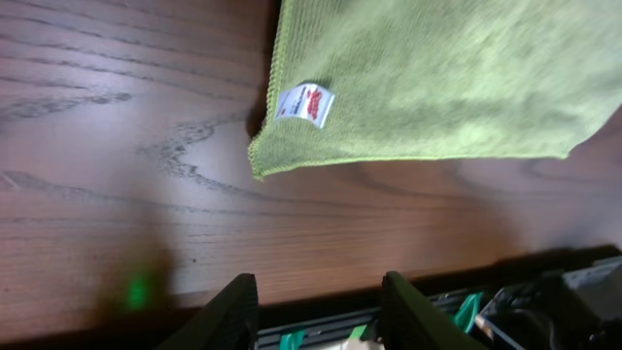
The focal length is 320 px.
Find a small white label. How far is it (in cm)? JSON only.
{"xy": [305, 102], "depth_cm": 16.9}
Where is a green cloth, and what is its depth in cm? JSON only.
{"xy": [463, 78], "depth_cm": 20.4}
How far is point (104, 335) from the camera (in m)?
0.24
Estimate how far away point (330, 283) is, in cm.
30.3
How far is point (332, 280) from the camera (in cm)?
30.0
